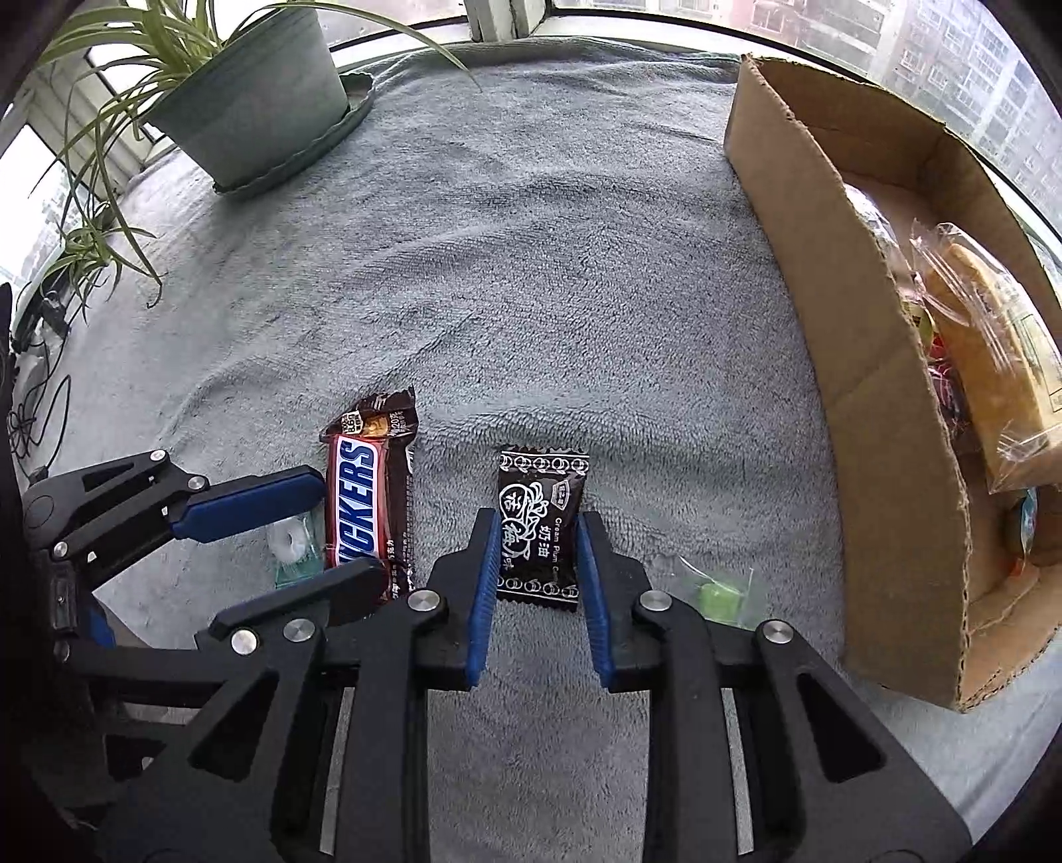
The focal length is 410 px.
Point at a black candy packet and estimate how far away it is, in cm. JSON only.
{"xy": [539, 486], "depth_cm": 12.4}
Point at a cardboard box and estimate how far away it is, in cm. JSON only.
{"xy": [798, 136], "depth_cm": 9.1}
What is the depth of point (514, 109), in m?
0.19
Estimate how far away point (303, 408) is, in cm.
15.0
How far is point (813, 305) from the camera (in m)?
0.12
